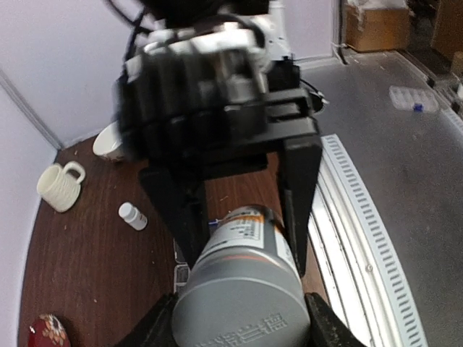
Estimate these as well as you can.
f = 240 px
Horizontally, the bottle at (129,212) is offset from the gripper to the left.
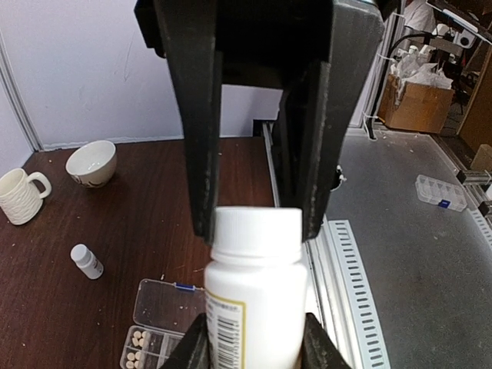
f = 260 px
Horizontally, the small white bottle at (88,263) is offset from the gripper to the left.
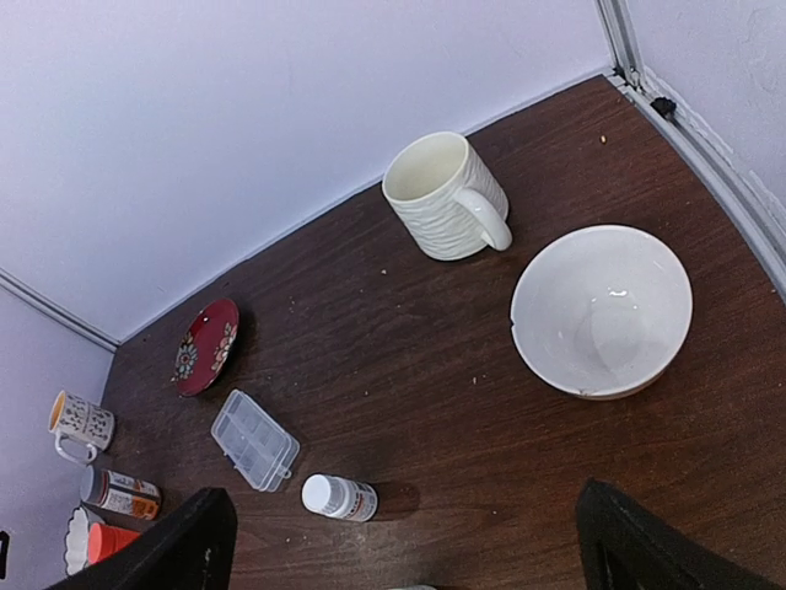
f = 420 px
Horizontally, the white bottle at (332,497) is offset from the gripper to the left.
